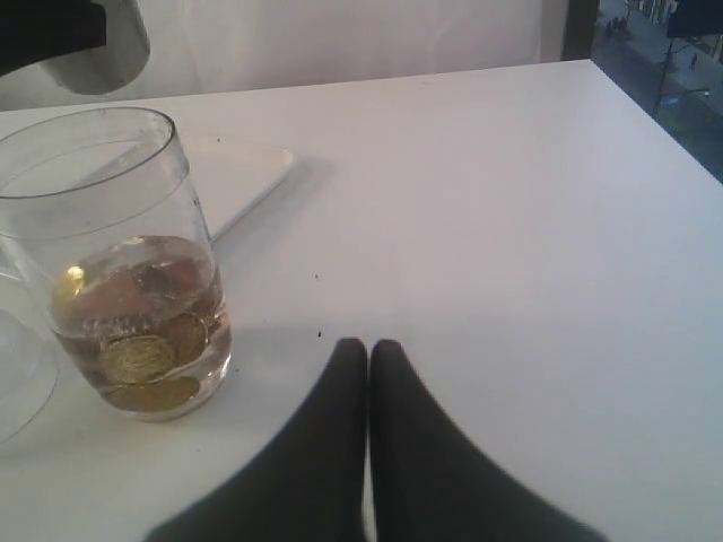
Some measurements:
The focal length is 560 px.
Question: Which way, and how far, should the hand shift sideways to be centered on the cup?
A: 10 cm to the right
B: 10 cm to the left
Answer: B: 10 cm to the left

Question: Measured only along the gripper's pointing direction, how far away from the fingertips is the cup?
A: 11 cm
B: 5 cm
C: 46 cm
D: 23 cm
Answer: A: 11 cm

